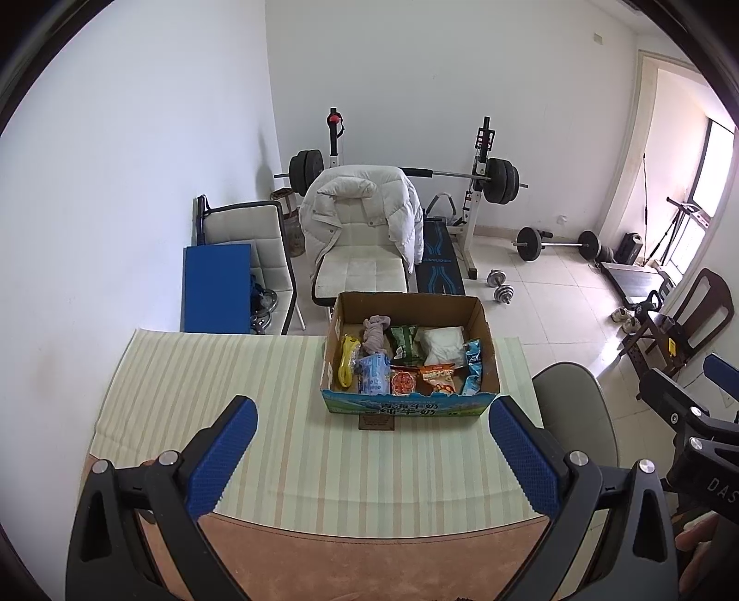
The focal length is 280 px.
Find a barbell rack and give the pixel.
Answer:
(481,180)

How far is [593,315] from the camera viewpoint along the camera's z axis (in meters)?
1.65

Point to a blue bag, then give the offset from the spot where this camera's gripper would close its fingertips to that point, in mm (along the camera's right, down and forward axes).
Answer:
(474, 368), offset (217, 74, 429)

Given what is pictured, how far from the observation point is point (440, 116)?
5.002 feet

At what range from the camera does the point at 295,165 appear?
1.49 metres

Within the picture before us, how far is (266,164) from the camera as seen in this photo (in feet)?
5.34

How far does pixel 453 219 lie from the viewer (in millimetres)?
2063

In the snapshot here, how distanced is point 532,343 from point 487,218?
1172 millimetres

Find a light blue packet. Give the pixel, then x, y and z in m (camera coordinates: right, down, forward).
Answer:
[373, 375], at (0.005, 0.114, 0.542)

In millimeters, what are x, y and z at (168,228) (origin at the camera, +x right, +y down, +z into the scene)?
(-753, -327, 822)

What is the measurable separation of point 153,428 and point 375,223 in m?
1.26

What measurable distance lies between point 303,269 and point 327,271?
711 mm

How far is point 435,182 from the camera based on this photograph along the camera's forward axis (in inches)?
73.69

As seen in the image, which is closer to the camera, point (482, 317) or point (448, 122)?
point (482, 317)

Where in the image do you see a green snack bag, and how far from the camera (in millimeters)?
(405, 345), 603 millimeters

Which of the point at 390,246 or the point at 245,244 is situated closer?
the point at 245,244

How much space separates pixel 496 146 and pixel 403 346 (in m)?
1.87

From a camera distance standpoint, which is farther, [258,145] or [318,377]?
[258,145]

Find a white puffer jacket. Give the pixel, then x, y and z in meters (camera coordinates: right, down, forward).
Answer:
(396, 204), at (0.123, -0.523, 1.251)

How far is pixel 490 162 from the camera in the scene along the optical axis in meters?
1.51

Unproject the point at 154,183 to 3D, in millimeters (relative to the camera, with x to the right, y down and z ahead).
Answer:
(-751, -460, 687)

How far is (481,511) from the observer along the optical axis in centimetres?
40.5

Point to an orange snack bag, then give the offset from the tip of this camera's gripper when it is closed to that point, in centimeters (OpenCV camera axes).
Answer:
[439,379], offset (14.1, 9.5, 42.6)
